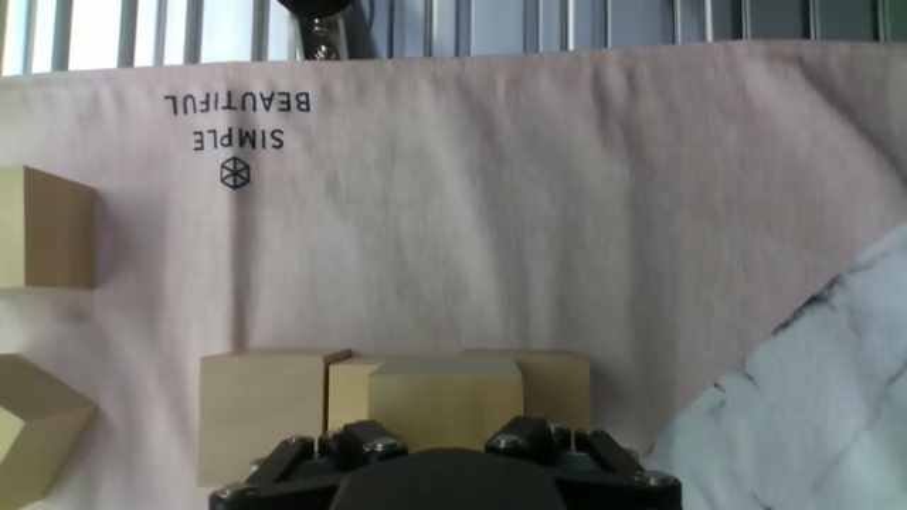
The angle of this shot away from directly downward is 6°.
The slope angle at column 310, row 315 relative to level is 0°.
